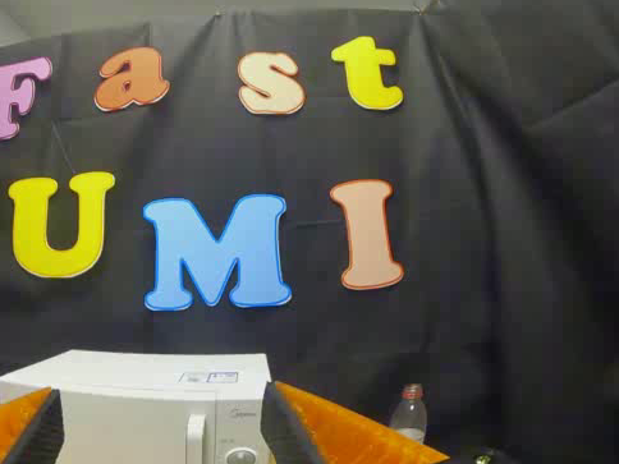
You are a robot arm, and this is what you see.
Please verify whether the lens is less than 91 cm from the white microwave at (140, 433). Yes.
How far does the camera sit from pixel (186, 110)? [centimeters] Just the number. 104.0
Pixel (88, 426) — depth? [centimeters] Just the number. 44.9
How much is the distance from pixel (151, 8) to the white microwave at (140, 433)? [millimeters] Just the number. 2821
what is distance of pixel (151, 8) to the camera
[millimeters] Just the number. 2275
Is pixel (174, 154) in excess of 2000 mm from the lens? No.
